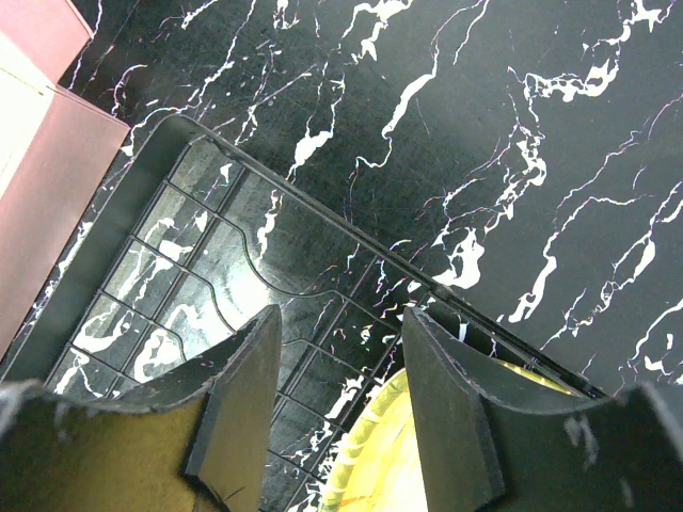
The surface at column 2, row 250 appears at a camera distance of 7.6 in.
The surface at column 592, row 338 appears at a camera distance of 11.4 in.
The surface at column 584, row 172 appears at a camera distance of 10.9 in.
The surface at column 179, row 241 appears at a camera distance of 10.1 in.
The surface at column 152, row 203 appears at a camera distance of 9.1 in.
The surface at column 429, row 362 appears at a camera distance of 4.0 in.
